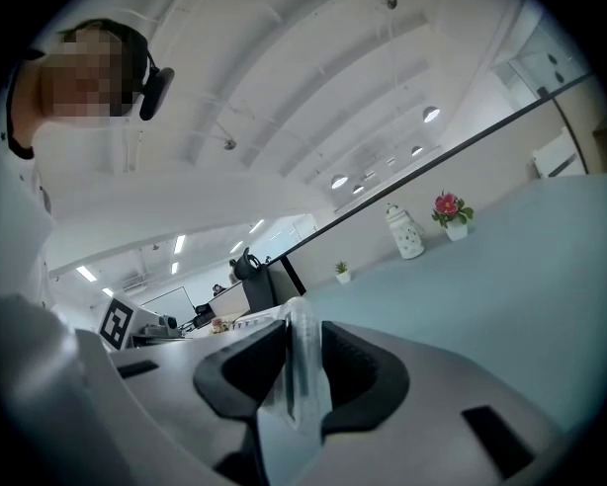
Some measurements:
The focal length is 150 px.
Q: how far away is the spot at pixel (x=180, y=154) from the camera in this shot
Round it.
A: About 200 cm.
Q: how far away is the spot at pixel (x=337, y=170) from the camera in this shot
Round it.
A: About 544 cm.
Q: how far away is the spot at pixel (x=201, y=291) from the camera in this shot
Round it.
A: About 501 cm.
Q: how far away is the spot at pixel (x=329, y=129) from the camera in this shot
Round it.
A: About 353 cm.
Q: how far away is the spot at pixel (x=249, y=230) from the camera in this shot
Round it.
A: About 596 cm.
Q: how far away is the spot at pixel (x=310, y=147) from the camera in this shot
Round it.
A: About 392 cm.
